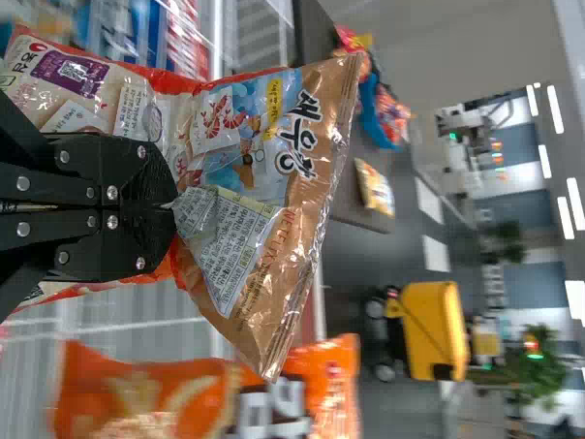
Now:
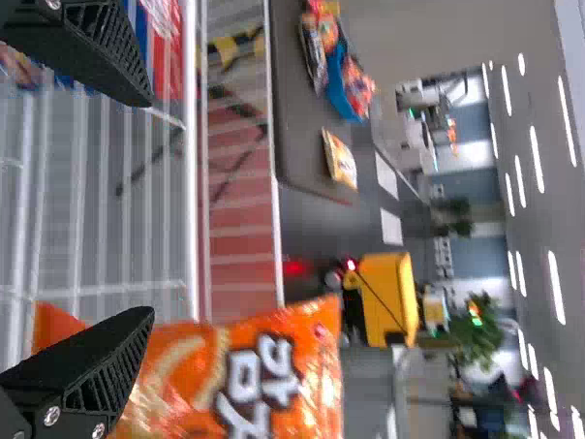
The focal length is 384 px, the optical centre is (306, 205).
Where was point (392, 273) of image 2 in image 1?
[436, 303]
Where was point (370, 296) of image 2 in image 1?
[413, 326]
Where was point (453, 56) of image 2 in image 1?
[491, 79]
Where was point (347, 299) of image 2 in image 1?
[389, 329]
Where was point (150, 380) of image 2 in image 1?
[161, 416]
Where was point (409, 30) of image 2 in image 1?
[443, 57]
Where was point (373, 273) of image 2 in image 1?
[416, 303]
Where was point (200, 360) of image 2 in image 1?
[210, 400]
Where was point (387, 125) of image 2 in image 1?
[428, 150]
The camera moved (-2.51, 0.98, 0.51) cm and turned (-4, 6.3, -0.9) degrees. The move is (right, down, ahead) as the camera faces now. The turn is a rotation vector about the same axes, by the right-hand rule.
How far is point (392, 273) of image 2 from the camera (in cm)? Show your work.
Same point in image 1: (436, 303)
Lens distortion: small
Corrected for the turn = (436, 303) rotated by (4, -6.3, 0.9) degrees = (388, 274)
Disparity in x = 388 - 392 = -4 px, too small to triangulate
Depth by eye ≈ 305.7 cm
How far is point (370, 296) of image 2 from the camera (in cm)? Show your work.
Same point in image 1: (413, 326)
Lens distortion: small
Corrected for the turn = (413, 326) rotated by (4, -6.3, 0.9) degrees = (365, 296)
Disparity in x = 365 - 370 = -5 px, too small to triangulate
Depth by eye ≈ 312.7 cm
